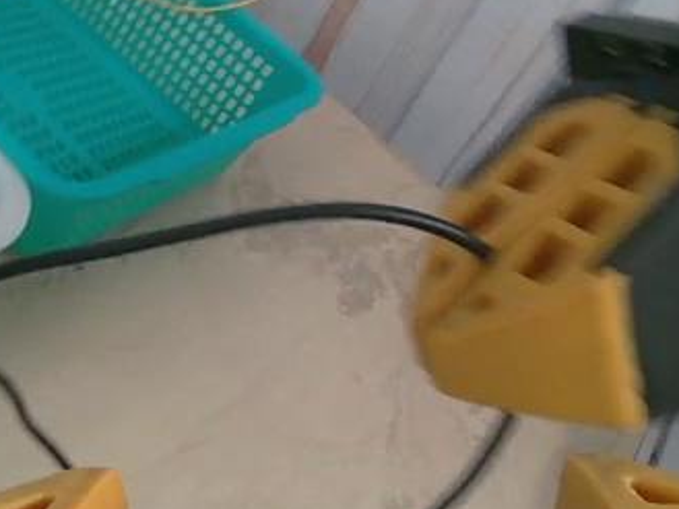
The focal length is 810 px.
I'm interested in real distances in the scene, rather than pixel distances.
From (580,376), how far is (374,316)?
0.471 meters

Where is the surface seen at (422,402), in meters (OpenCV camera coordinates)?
(0.058, 0.104, 0.578)

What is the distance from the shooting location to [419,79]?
820 mm

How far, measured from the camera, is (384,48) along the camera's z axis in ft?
2.710

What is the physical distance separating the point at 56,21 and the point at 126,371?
345 millimetres

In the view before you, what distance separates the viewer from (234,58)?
2.030ft

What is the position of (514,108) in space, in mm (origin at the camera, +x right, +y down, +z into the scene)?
(171, -143, 780)

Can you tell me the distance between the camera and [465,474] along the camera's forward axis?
0.552m

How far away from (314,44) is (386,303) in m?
0.363

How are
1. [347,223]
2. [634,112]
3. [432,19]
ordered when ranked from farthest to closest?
[432,19]
[347,223]
[634,112]

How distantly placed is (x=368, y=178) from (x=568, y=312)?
59.9 centimetres

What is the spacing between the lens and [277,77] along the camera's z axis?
0.605 metres

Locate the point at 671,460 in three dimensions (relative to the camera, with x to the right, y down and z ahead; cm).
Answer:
(26.9, 16.6, 66.4)

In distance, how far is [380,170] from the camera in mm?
751

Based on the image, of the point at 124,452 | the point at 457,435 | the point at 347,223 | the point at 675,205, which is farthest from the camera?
the point at 347,223

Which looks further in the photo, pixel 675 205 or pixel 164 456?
pixel 164 456

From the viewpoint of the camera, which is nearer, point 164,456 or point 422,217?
point 422,217

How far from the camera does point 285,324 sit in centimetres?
56.7

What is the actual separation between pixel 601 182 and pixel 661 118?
1.8 centimetres

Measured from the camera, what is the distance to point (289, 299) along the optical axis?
586 millimetres

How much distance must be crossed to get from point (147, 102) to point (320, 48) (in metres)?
0.272

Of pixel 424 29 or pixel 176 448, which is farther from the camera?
pixel 424 29

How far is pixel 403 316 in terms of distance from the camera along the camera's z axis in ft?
2.071
